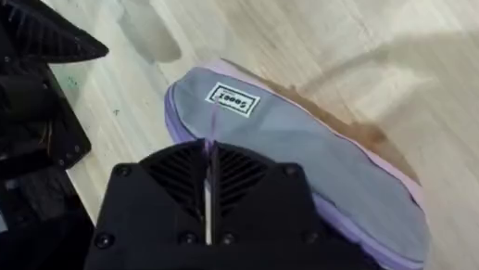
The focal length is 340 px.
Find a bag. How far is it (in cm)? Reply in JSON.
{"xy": [393, 230], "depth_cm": 20.9}
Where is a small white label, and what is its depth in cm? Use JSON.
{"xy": [231, 97], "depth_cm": 23.5}
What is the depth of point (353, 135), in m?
0.28
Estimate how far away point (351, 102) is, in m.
0.27
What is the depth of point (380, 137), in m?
0.27
